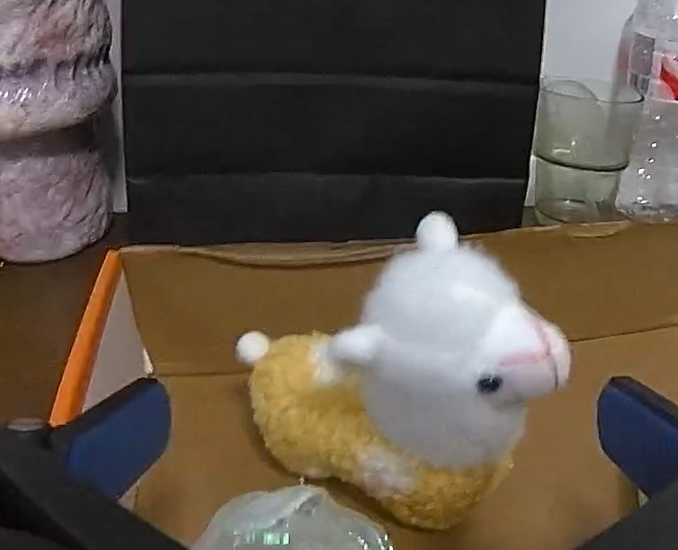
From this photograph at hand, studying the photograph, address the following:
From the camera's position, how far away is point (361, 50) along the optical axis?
378mm

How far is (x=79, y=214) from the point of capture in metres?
0.44

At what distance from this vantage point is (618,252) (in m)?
0.34

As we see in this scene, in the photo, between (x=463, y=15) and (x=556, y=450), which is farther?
(x=463, y=15)

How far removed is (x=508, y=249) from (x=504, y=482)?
115mm

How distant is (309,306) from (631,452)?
218 millimetres

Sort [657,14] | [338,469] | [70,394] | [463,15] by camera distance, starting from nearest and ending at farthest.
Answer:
[70,394], [338,469], [463,15], [657,14]

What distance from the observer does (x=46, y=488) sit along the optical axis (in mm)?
78

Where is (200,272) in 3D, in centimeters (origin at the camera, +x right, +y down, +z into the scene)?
(-6.4, -0.1, 30.6)

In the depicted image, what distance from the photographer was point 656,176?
1.639 ft

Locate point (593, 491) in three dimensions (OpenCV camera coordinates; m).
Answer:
(0.107, 0.094, 0.263)

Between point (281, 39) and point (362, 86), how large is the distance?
0.06 m

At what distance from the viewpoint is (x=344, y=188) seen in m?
0.42

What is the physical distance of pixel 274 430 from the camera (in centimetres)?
26.0

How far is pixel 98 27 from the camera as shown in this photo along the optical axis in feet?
1.30

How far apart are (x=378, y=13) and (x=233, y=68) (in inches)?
3.58

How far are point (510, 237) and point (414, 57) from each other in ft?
0.43

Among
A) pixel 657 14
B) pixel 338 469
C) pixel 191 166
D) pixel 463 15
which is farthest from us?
pixel 657 14

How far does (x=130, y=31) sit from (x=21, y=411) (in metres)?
0.22

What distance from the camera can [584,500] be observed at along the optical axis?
0.26 m

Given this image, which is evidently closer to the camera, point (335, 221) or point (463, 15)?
point (463, 15)

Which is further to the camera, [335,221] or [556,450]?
[335,221]

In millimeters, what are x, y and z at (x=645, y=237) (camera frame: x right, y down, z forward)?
(164, -18, 335)
